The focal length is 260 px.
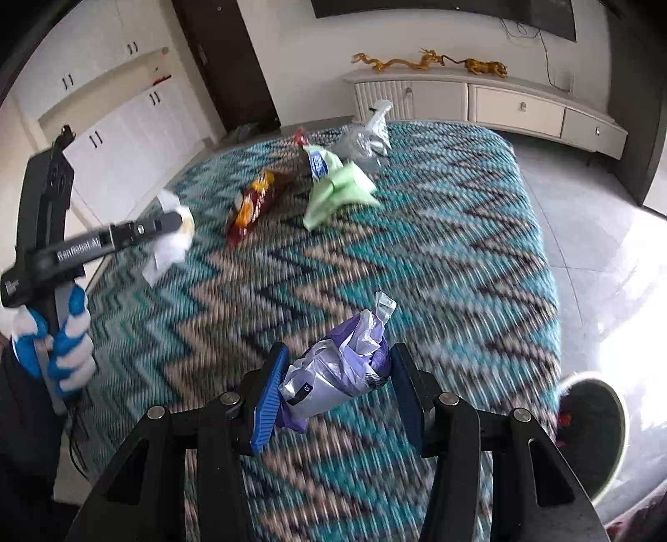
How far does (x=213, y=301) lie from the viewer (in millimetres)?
203

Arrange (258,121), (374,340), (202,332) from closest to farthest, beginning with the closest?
(374,340) < (202,332) < (258,121)

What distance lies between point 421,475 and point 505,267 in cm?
14.9

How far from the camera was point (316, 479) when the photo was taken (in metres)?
0.11

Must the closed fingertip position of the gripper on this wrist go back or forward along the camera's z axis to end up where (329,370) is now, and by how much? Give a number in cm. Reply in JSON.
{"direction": "back", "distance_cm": 2.8}

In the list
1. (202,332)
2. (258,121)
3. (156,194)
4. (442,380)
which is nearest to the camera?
(442,380)

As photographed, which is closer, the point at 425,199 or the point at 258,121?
the point at 425,199

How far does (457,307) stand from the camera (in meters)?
0.15

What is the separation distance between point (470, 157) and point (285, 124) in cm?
174.1

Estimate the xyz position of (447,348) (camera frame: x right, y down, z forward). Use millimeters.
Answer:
(65, 38, 141)

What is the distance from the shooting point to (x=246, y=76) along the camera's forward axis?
163.4 cm

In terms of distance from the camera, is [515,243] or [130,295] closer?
[515,243]

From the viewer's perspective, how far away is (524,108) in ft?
2.74

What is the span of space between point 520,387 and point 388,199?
0.19 metres

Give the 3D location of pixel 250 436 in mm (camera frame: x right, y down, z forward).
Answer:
(-26, 44, 62)

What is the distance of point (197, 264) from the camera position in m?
0.24

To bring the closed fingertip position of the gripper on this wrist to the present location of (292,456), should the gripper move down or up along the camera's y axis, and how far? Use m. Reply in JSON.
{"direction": "down", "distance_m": 0.062}

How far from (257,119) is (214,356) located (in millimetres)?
2565

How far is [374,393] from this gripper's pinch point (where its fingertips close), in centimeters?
3.2

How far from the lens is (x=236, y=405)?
0.07m

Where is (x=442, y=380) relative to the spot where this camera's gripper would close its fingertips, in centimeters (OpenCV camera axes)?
(5.7, 1.8, 0.2)

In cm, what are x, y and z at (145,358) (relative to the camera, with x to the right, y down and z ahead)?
(-18.2, 7.0, 18.3)

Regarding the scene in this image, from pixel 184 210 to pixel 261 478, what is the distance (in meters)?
0.21

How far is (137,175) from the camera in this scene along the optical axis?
149.0cm

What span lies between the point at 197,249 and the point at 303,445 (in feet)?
0.76

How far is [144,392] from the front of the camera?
16.2 centimetres

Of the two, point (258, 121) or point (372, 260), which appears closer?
point (372, 260)
